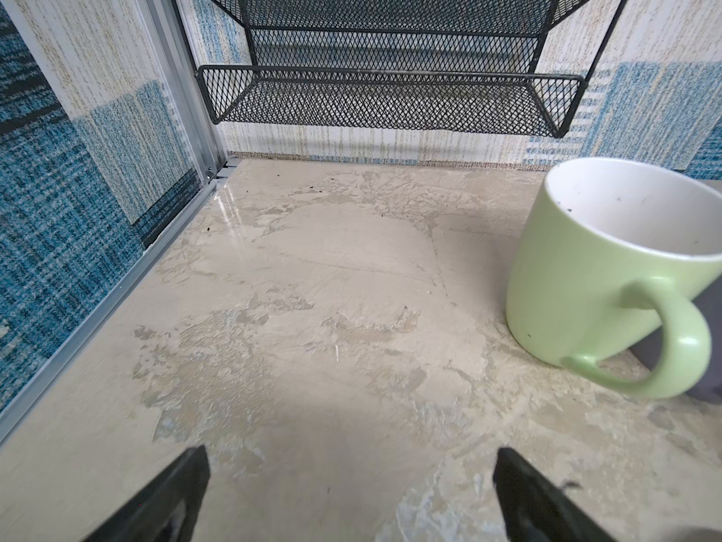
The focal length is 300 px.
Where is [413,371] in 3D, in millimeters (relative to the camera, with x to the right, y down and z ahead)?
(34, 62, 204)

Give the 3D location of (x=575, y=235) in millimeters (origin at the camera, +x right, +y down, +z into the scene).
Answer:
(99, -16, 144)

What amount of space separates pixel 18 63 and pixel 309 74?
10.10 inches

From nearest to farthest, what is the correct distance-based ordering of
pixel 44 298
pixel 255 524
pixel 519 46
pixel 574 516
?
1. pixel 574 516
2. pixel 255 524
3. pixel 44 298
4. pixel 519 46

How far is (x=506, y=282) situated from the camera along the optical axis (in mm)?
256

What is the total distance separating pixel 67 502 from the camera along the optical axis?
0.155m

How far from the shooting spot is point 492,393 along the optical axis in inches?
7.67

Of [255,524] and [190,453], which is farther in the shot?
[255,524]

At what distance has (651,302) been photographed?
5.11 inches

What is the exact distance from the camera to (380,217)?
32.0 cm

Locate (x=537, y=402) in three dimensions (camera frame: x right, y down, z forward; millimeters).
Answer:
(107, 74, 191)

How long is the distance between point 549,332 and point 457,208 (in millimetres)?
174

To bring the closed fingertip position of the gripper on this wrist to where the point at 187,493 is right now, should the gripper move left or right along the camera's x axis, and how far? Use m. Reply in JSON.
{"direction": "left", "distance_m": 0.043}

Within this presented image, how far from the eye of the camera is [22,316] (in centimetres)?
23.9

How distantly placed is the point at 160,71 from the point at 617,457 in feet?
1.741

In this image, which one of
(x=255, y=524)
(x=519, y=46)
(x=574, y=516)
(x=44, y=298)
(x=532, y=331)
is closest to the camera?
(x=574, y=516)

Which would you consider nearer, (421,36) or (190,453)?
(190,453)

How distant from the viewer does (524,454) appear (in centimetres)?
17.2

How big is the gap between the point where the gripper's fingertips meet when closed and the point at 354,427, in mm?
93

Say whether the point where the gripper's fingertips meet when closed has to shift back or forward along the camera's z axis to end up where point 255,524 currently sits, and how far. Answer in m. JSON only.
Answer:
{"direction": "forward", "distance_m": 0.055}

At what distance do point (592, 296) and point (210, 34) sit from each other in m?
0.449

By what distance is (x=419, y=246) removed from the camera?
11.36 inches

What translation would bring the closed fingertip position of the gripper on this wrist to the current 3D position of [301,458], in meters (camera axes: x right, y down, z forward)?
(-0.029, 0.049, 0.075)

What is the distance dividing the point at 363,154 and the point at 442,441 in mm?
355

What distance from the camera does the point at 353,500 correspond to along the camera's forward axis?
0.158 m

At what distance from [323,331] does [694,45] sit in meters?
0.463

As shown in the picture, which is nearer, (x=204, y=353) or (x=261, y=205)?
(x=204, y=353)
